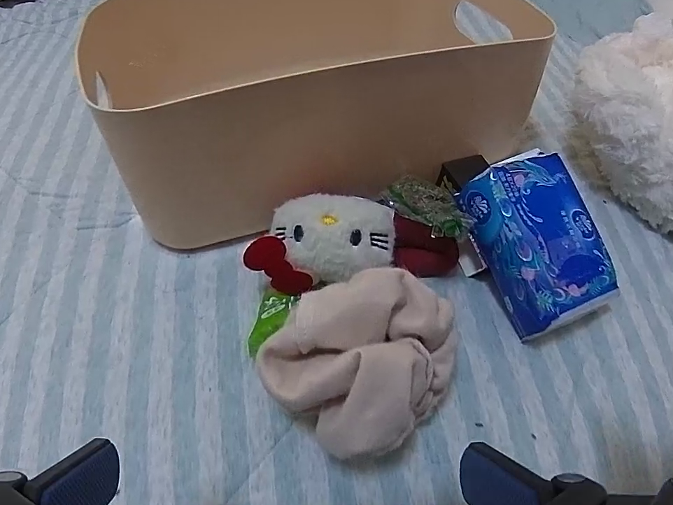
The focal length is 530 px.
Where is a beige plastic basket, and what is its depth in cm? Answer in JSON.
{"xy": [311, 143], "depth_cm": 26.6}
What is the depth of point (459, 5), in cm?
40.5
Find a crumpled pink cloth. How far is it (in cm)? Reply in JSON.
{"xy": [361, 353], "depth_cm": 19.5}
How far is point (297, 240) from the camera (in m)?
0.27
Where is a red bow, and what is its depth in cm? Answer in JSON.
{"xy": [278, 262], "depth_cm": 27.2}
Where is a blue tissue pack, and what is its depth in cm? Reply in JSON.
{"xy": [539, 241], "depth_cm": 25.5}
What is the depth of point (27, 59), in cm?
47.0
